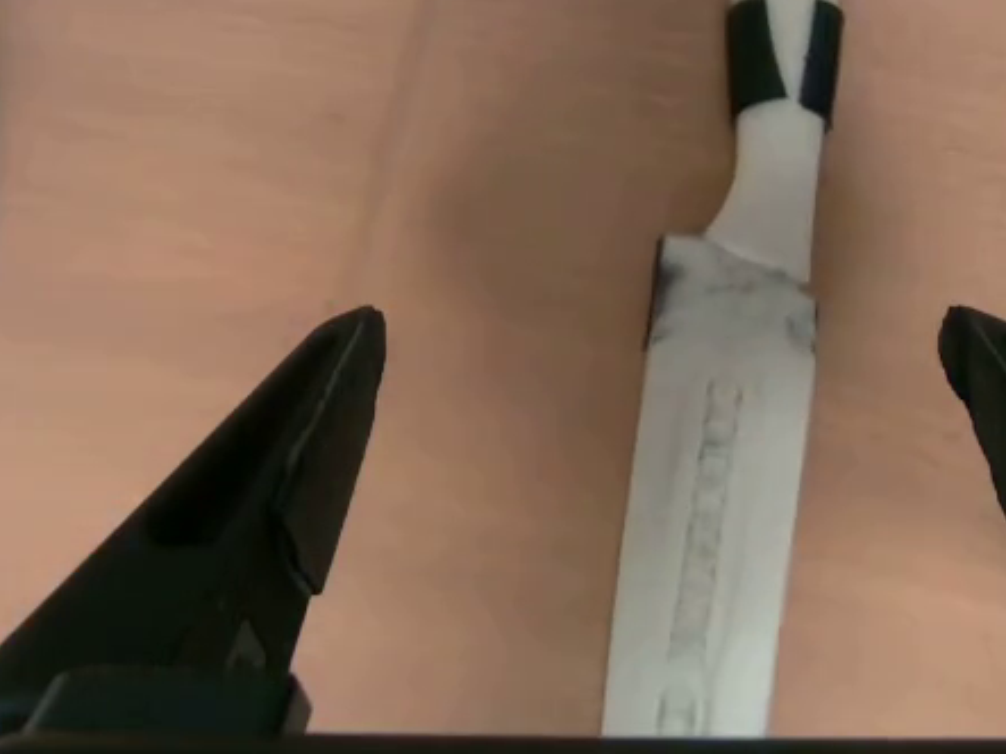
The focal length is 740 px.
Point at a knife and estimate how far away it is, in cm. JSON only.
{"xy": [734, 482], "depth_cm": 18.9}
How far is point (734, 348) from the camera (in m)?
0.194
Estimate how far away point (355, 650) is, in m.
0.193
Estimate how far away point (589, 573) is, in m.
0.198
